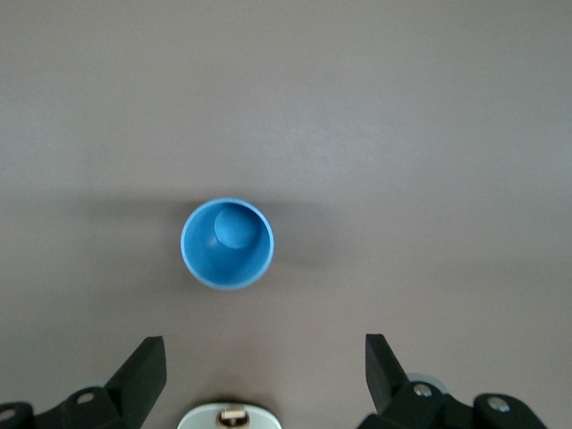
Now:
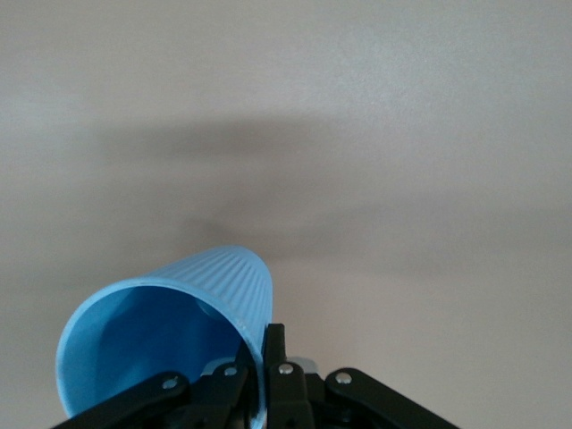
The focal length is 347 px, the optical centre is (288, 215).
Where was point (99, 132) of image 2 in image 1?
[88, 135]
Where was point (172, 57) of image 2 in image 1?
[153, 88]
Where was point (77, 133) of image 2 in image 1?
[69, 134]
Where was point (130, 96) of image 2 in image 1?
[116, 112]
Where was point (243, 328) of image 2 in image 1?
moved
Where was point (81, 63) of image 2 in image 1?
[83, 84]
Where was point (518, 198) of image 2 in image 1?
[395, 209]
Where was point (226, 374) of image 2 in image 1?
on the gripper
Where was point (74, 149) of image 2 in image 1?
[65, 146]
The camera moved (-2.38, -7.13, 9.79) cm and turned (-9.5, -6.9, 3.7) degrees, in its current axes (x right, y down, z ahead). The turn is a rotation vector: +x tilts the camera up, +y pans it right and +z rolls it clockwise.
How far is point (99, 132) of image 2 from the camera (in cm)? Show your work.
Match in image 1: (88, 135)
Lens distortion: small
Corrected for the turn = (88, 135) rotated by (9.5, 6.9, -3.7) degrees = (126, 90)
Disparity in y = 90 - 132 = -42 px
Pixels from centre = 90 - 215 = -125 px
Depth = (focal length · move down - pixels from centre · move ahead) / disparity = (347 · (-7.13) - (-125) · 9.79) / (-42) = (-2474.11 - (-1223.75)) / (-42) = -1250.36 / (-42) = 29.8 cm
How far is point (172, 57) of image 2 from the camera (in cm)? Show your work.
Match in image 1: (153, 88)
Lens distortion: small
Corrected for the turn = (153, 88) rotated by (9.5, 6.9, -3.7) degrees = (181, 33)
Disparity in y = 33 - 57 = -24 px
Pixels from centre = 33 - 215 = -182 px
Depth = (focal length · move down - pixels from centre · move ahead) / disparity = (347 · (-7.13) - (-182) · 9.79) / (-24) = (-2474.11 - (-1781.78)) / (-24) = -692.33 / (-24) = 28.8 cm
